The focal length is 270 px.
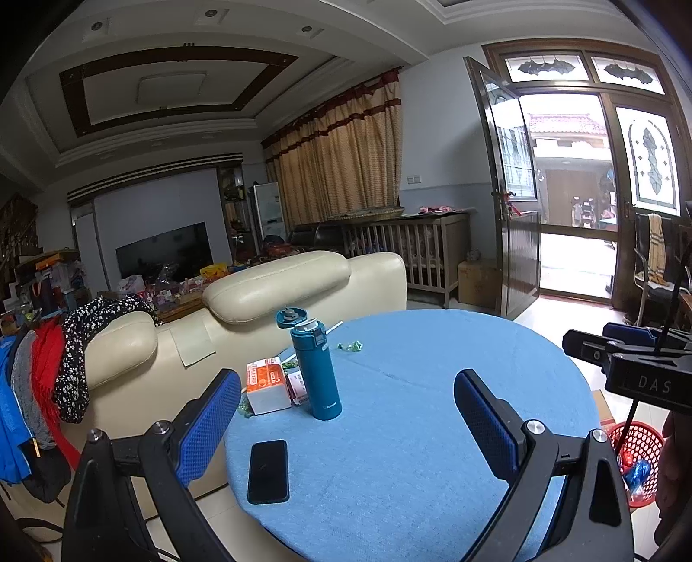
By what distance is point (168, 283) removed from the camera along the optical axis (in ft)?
8.894

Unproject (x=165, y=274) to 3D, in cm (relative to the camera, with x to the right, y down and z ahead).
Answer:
(-226.1, -29.1, 280.9)

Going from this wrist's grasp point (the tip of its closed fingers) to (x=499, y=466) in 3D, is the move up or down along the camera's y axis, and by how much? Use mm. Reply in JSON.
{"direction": "down", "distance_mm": 23}

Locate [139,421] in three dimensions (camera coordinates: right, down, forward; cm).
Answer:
(-56.7, 34.4, 51.2)

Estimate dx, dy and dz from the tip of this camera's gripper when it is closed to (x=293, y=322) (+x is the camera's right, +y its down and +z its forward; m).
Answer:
(-0.096, 0.013, 0.359)

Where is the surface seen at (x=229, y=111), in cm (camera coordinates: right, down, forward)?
(-176.5, -283.6, 305.6)

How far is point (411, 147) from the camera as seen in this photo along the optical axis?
264.9 centimetres

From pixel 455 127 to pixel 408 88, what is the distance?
2.570 ft

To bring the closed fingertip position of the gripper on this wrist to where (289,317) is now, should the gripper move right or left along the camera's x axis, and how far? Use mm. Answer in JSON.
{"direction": "left", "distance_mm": 107}

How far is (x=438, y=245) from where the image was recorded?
85.82 inches

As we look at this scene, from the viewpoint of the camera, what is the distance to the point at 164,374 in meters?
0.581

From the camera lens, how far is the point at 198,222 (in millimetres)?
3819

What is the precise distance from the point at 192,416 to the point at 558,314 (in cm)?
259.1

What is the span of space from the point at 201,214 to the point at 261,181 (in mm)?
1378

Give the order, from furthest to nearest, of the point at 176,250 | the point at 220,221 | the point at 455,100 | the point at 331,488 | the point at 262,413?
the point at 220,221
the point at 176,250
the point at 455,100
the point at 262,413
the point at 331,488

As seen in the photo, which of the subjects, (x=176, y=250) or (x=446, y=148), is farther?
(x=176, y=250)

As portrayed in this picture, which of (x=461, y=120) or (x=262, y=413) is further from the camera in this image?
(x=461, y=120)

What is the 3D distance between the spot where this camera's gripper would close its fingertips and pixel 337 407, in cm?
43.3

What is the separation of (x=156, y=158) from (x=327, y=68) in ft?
9.846

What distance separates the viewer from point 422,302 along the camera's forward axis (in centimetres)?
253.6

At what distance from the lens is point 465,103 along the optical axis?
1.984 m

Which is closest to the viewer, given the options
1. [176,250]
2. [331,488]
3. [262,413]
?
[331,488]

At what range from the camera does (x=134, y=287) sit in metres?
2.057

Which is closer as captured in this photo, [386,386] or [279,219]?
[386,386]

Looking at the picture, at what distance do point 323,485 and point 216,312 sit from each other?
21.91 inches

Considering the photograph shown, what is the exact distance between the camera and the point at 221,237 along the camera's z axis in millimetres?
4256

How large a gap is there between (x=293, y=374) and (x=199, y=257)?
3.983 m
